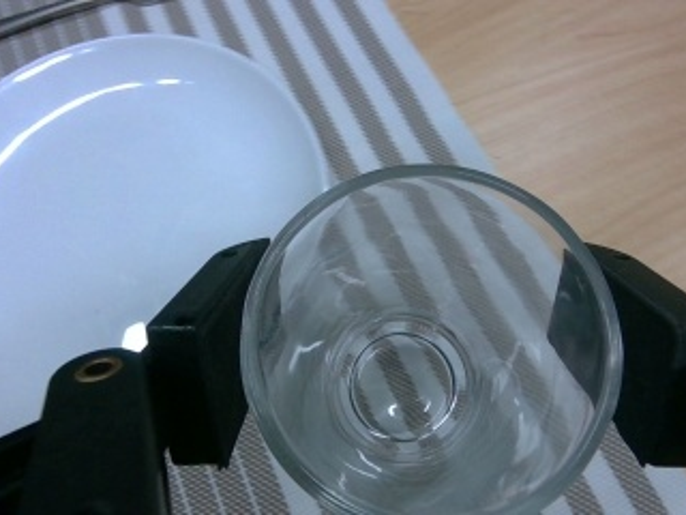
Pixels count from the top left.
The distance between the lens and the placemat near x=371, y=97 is 9.8 inches.
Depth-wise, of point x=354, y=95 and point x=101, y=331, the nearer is point x=101, y=331.
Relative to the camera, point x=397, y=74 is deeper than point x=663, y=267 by 1.8 inches.
